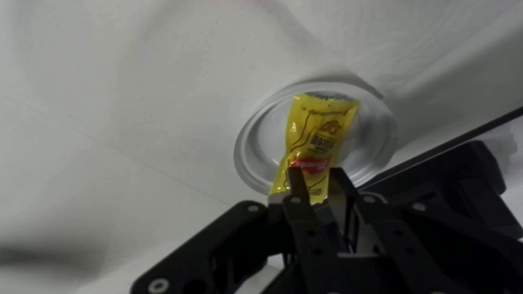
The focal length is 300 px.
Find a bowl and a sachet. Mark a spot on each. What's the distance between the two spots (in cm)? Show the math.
Bowl: at (267, 136), depth ~ 18.1 cm
Sachet: at (321, 135), depth ~ 16.4 cm
Gap across the image ~ 2.9 cm
Depth gap = 18.1 - 16.4 = 1.7 cm
Straight-line distance = sqrt(gap across the image**2 + depth gap**2) = sqrt(2.9**2 + 1.7**2) = 3.4 cm
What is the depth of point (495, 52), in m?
0.15
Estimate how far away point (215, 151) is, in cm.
18.9
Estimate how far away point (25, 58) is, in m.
0.13
